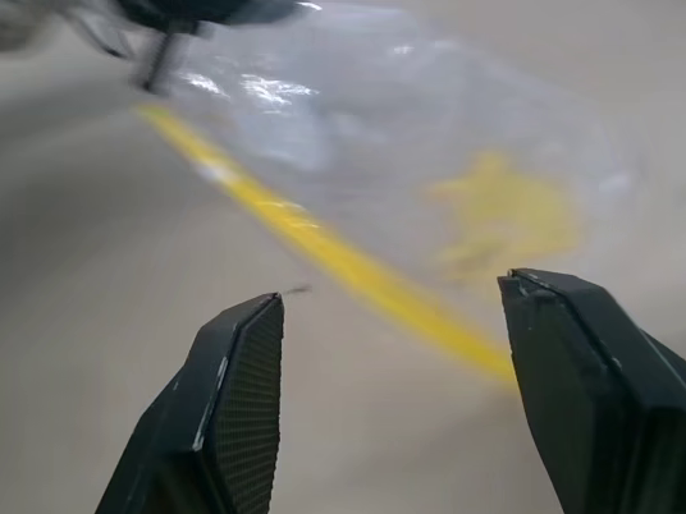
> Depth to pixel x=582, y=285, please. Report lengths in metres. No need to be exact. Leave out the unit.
0.08
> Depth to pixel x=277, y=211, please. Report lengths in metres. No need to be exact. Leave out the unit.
0.30
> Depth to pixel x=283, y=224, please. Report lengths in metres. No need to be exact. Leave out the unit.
0.29
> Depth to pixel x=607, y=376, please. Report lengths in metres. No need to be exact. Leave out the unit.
0.06
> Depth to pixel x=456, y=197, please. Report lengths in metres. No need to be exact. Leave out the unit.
0.29
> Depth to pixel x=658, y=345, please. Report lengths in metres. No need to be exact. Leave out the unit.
0.07
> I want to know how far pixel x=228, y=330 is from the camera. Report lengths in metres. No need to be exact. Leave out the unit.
0.08
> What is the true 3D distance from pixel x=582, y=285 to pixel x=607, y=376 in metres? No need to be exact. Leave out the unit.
0.02
